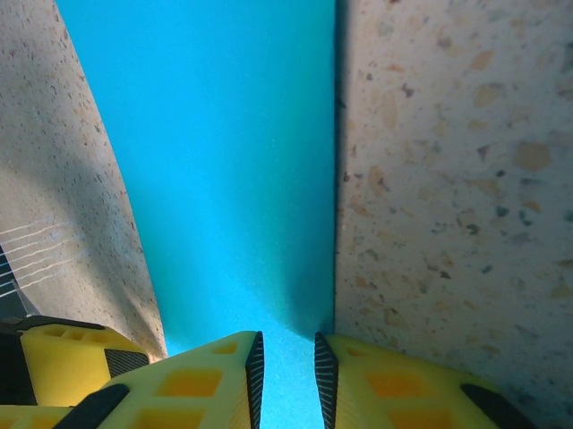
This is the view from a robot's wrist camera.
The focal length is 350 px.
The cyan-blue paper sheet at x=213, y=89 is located 6.9 centimeters from the end effector's fingertips.
